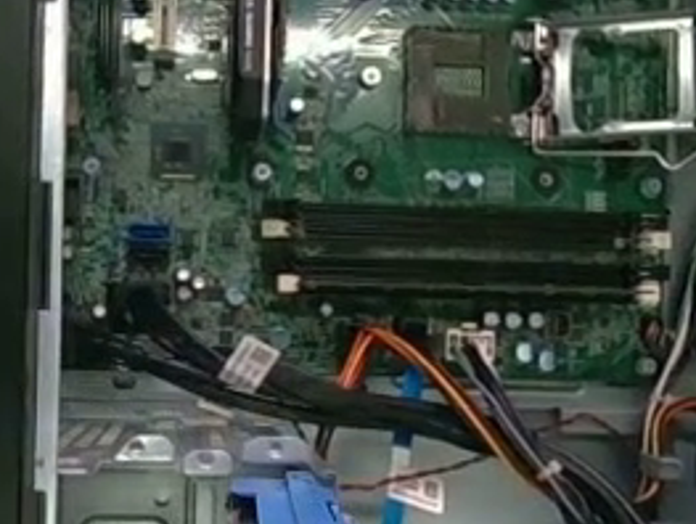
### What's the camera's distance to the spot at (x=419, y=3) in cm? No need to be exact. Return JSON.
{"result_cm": 43}

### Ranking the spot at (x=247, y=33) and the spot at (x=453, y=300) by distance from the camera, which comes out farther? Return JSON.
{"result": "spot at (x=453, y=300)"}

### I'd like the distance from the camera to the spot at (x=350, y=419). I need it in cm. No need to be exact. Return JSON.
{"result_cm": 36}

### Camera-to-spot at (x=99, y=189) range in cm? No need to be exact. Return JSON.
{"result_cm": 40}

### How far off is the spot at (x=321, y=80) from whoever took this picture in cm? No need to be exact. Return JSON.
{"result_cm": 42}

